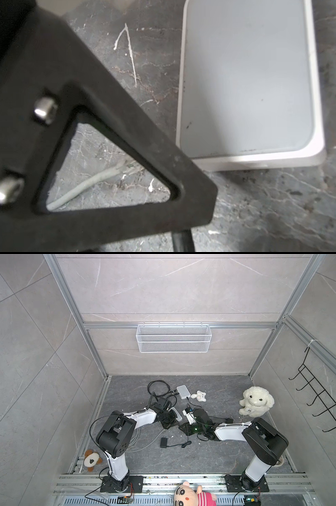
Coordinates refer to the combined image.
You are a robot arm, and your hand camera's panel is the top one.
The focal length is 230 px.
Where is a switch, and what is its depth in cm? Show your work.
Position in the image: (248, 61)
Edge pixels: (180, 61), (316, 52)
Size in pixels = √((316 − 180)² + (61 − 52)²) = 136 px
Real size ≈ 7.0 cm
Distance from the camera = focal length × real size / size in pixels = 230 × 7.0 / 136 = 11.8 cm
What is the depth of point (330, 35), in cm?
11.5
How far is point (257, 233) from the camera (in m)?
0.113
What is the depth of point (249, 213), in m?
0.117
